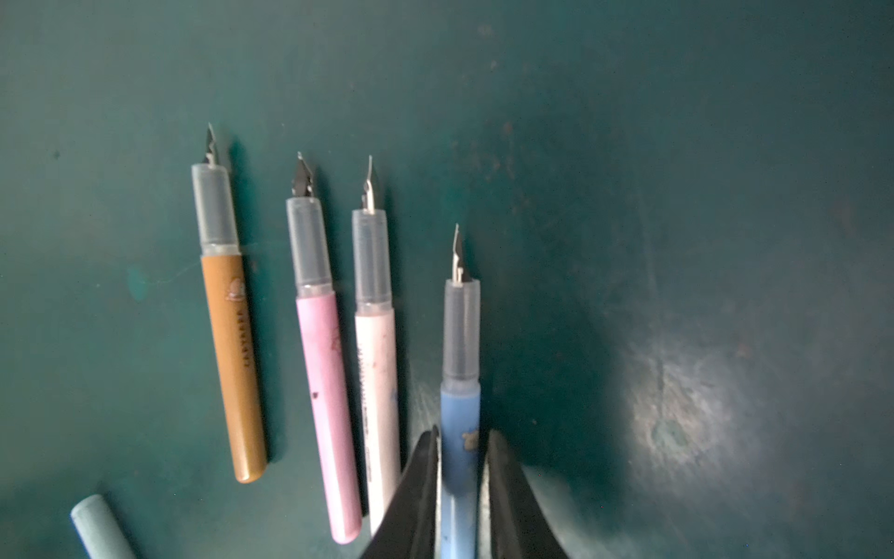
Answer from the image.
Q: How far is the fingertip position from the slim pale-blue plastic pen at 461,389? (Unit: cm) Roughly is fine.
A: around 2 cm
